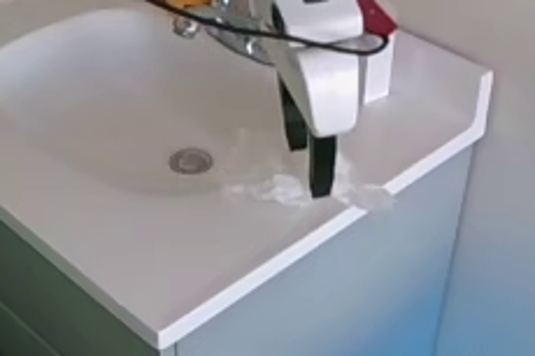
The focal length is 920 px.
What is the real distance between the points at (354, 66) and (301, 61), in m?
0.044
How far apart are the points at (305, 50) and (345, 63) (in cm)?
3.4
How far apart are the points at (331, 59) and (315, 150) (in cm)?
10.9
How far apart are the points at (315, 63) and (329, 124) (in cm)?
5.4
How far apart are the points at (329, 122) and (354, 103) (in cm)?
2.6
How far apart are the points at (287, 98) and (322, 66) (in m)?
0.165
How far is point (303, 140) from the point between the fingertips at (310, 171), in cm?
4.2
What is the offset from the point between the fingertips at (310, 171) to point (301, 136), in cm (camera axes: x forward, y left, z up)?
2.5, 0.9, 3.5
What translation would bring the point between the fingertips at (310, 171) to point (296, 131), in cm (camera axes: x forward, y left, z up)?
2.1, 1.3, 3.9
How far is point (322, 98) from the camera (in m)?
0.740
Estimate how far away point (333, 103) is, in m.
0.744
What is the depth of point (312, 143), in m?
0.807
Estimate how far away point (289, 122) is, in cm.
90.7
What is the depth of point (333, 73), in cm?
73.4
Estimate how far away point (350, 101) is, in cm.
74.7
